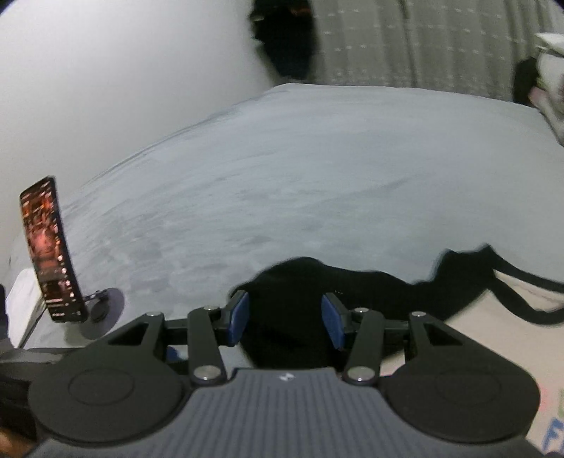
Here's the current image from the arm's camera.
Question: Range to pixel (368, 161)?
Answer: Approximately 42.3 cm.

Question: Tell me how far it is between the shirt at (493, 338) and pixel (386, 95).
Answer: 102.3 cm or so.

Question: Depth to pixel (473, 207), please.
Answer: Roughly 27.4 cm from the viewpoint.

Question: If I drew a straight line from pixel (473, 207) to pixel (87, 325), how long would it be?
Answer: It's about 50.3 cm.

